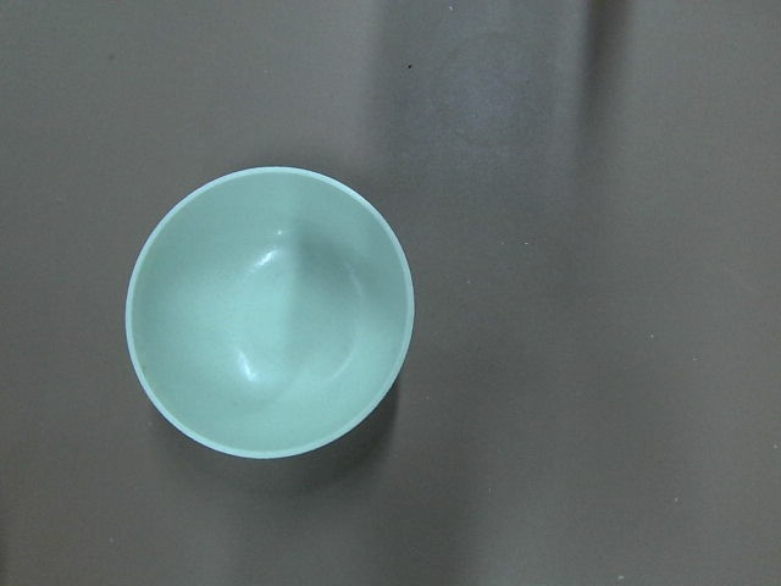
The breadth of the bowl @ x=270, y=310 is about 5 inches.
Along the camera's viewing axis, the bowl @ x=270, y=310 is 12 inches out.
